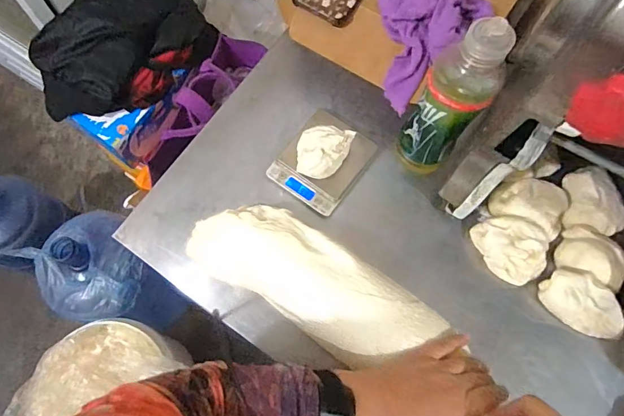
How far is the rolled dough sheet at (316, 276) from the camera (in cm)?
47.6
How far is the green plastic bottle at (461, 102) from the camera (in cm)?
46.0
